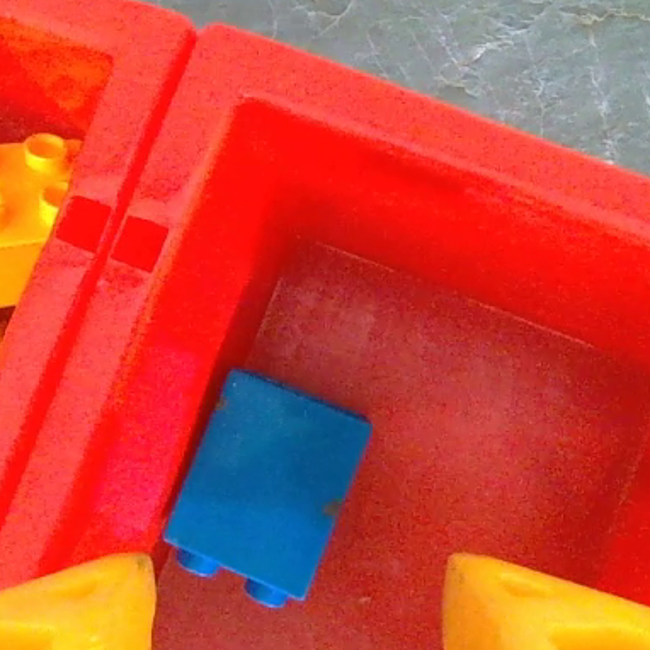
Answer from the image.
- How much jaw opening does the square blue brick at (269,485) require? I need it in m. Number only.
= 0.031
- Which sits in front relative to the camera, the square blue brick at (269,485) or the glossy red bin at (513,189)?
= glossy red bin
